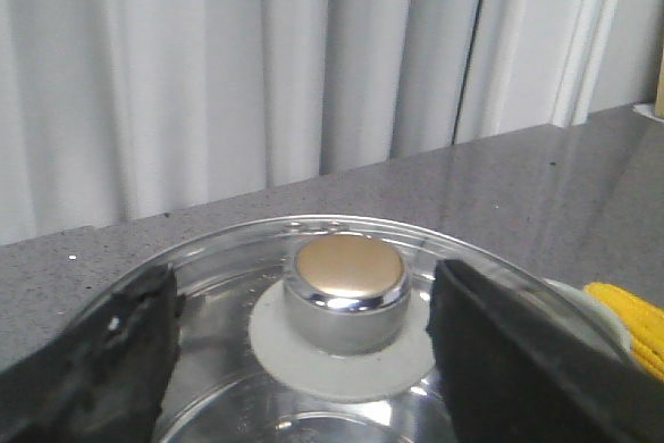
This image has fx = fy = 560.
fingers to the corn near (x=643, y=318) forward along the gripper's pointing direction - 241mm
the corn near (x=643, y=318) left or right of hand - right
